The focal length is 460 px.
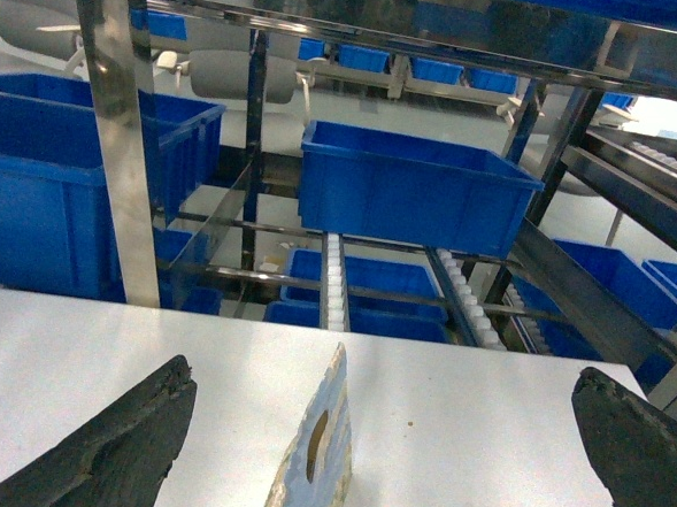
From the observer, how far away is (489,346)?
63.9 centimetres

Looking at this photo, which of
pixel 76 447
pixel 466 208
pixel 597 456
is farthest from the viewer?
pixel 466 208

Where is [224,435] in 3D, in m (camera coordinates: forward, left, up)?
(0.402, 0.099, -0.160)

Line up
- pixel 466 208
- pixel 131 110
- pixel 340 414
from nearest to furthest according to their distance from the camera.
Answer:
1. pixel 340 414
2. pixel 131 110
3. pixel 466 208

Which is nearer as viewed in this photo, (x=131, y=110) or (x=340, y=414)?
(x=340, y=414)

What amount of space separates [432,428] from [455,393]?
0.054m

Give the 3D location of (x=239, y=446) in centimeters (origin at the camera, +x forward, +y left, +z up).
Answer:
(39.6, 8.5, -16.8)

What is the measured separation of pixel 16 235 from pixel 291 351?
35.0 centimetres

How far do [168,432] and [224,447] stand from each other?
1.103ft

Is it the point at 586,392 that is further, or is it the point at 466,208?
the point at 466,208

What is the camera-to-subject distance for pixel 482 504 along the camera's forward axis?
1.248 ft

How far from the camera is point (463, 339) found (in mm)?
693

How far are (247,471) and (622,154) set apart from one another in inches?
36.06

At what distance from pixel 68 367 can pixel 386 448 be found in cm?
30.8

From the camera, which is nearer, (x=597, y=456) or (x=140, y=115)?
(x=597, y=456)

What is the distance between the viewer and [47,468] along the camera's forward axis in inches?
2.64

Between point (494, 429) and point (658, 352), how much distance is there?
0.287 m

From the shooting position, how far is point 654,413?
82 mm

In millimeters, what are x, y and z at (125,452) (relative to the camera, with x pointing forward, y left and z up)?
(76, 35, -33)

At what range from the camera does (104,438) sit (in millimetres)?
73

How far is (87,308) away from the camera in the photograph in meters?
0.488

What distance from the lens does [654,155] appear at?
1.059m

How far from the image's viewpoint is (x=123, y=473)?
76 mm
